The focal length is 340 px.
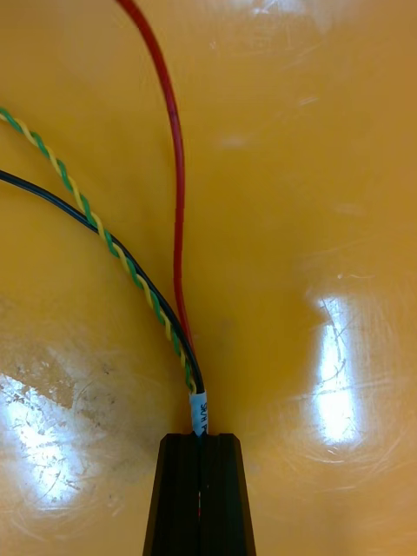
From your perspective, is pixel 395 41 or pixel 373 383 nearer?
pixel 395 41

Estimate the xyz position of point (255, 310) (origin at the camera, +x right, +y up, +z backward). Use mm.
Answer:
(15, -9, -92)

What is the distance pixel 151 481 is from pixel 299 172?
10.4 cm

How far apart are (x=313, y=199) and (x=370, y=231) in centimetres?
1.7

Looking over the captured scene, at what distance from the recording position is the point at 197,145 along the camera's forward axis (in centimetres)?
8.0

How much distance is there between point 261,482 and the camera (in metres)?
0.110

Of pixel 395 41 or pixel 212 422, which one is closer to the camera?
pixel 395 41

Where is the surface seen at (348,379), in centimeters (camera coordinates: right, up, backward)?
(4.3, -2.9, -9.8)

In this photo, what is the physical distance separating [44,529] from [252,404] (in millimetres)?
87

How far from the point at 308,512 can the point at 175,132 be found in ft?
0.412

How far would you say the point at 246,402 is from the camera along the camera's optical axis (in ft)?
0.331

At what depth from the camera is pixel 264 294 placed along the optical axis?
91 mm

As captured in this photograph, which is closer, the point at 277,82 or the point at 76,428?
the point at 277,82

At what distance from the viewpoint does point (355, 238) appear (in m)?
0.086

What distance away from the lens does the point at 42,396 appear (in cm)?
10.1

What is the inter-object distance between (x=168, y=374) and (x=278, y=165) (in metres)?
0.063

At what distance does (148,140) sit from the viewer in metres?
0.080

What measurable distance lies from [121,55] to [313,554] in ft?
0.539

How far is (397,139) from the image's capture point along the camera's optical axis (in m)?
0.079

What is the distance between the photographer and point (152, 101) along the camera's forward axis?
77mm

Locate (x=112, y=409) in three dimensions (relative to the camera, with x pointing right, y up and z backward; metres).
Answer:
(-0.027, -0.039, -0.102)
